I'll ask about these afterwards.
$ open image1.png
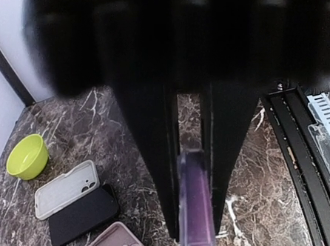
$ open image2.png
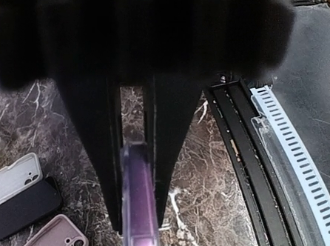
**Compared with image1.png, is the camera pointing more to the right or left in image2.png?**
right

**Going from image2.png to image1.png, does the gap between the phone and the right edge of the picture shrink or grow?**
shrink

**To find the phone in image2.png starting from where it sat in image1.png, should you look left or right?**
left

